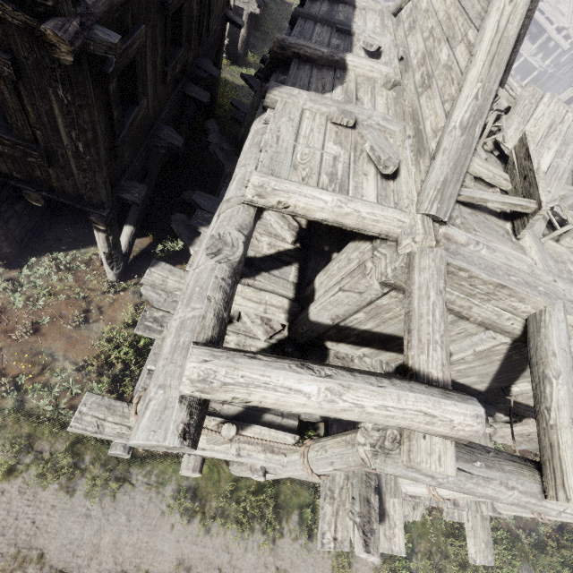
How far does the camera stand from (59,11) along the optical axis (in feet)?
9.00

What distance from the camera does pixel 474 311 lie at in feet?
13.5

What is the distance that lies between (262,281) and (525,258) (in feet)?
14.7

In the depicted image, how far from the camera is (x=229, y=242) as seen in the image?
344 cm

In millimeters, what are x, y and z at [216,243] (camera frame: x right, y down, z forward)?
(-835, -516, 3404)

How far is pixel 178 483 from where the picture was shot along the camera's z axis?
5918 millimetres

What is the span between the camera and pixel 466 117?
3553 mm

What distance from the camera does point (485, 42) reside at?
360 cm

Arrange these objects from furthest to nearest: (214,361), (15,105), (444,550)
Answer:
1. (444,550)
2. (15,105)
3. (214,361)

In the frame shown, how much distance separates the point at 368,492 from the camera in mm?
4641

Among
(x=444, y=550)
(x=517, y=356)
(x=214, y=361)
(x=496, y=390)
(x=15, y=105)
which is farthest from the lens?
(x=444, y=550)

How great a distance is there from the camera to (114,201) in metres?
5.24

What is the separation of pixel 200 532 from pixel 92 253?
679 centimetres

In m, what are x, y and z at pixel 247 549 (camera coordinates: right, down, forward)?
(-0.79, 5.36, 5.84)

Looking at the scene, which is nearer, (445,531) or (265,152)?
(265,152)

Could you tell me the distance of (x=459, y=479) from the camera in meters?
3.10

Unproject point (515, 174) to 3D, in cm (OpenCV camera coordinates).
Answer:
(409, -201, 512)

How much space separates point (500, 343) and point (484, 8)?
190 inches

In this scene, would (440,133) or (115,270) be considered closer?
(440,133)

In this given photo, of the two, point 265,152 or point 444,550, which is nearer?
point 265,152

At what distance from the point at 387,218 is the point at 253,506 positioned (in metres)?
6.51

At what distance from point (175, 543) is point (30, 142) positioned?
23.7ft

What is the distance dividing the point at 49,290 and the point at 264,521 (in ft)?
23.2
